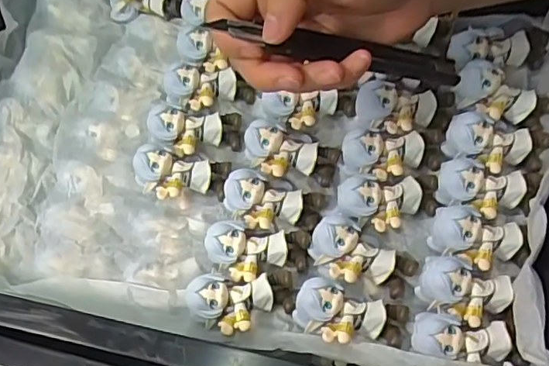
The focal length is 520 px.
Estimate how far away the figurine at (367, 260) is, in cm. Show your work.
Opposite edges: (321, 219), (413, 276)
Real size: about 6.5 cm
Apparent size = sqrt((413 - 321)^2 + (276 - 219)^2) = 108 px
Depth = focal length * real size / apparent size = 520 * 6.5 / 108 = 31.3 cm
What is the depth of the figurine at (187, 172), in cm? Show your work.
Opposite edges: (132, 163), (223, 185)
Real size: about 6.2 cm
Apparent size = sqrt((223 - 132)^2 + (185 - 163)^2) = 94 px
Depth = focal length * real size / apparent size = 520 * 6.2 / 94 = 34.3 cm
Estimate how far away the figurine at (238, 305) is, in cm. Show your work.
Opposite edges: (185, 303), (295, 297)
Real size: about 6.6 cm
Apparent size = sqrt((295 - 185)^2 + (303 - 297)^2) = 110 px
Depth = focal length * real size / apparent size = 520 * 6.6 / 110 = 31.2 cm
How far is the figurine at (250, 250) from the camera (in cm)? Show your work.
Opposite edges: (204, 246), (307, 262)
Real size: about 6.5 cm
Apparent size = sqrt((307 - 204)^2 + (262 - 246)^2) = 104 px
Depth = focal length * real size / apparent size = 520 * 6.5 / 104 = 32.5 cm
